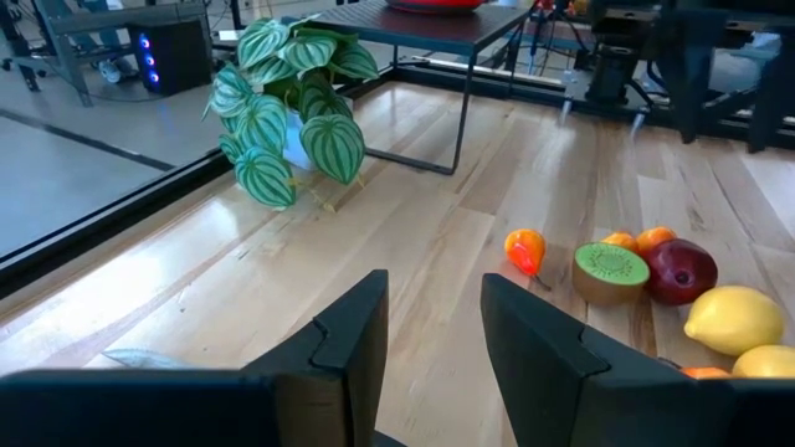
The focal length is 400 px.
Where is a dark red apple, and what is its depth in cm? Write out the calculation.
Pixel: (683, 267)
Endpoints: (680, 238), (682, 303)
Size in the image = √((682 − 680)² + (303 − 238)²) = 65 px
Actual size ≈ 4.7 cm
Distance from the camera = focal length × actual size ÷ size in the image = 400 × 4.7 ÷ 65 = 28.9 cm
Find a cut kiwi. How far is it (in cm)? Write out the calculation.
Pixel: (609, 271)
Endpoints: (573, 273), (649, 273)
Size in the image = 649 − 573 = 76 px
Actual size ≈ 5.0 cm
Distance from the camera = focal length × actual size ÷ size in the image = 400 × 5.0 ÷ 76 = 26.3 cm
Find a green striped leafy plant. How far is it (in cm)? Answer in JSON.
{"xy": [293, 55], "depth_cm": 36.1}
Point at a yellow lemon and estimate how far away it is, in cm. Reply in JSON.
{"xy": [735, 320], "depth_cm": 24.5}
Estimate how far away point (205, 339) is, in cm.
25.0
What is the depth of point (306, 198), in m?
0.394
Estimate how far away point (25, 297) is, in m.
0.268
